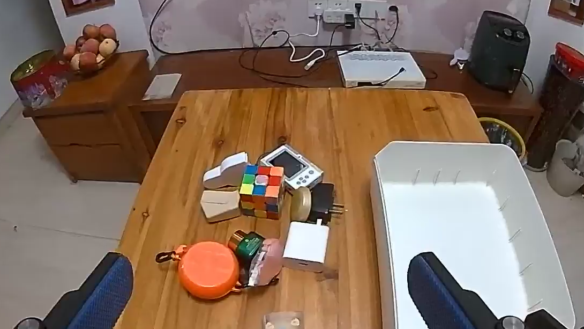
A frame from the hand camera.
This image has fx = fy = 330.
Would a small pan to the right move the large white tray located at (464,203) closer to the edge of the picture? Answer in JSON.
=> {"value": "no"}
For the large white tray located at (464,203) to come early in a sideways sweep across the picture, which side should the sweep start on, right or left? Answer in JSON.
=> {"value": "right"}
